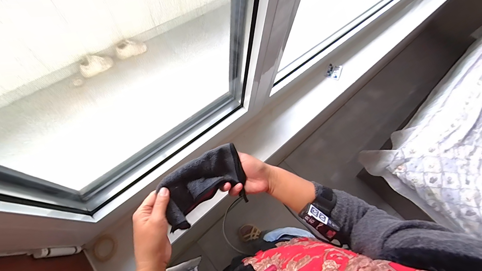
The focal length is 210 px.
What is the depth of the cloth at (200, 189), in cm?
39.7
